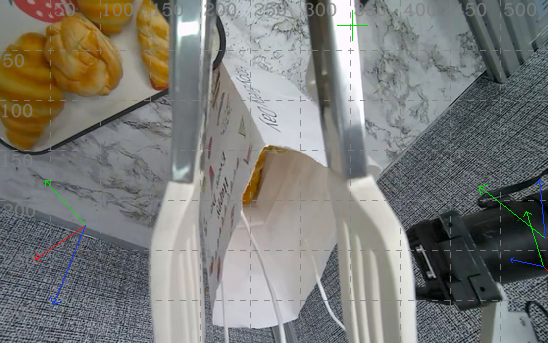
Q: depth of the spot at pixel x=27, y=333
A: 14.0 in
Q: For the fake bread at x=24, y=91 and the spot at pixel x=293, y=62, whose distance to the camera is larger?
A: the spot at pixel x=293, y=62
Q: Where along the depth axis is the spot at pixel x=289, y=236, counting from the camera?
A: 13.9 in
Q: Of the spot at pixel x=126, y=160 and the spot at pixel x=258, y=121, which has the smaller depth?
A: the spot at pixel x=258, y=121
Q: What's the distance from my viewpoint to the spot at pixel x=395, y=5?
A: 17.3 in
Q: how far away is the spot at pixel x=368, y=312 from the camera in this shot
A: 2.9 in
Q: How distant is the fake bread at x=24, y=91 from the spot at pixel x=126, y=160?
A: 6.3 in
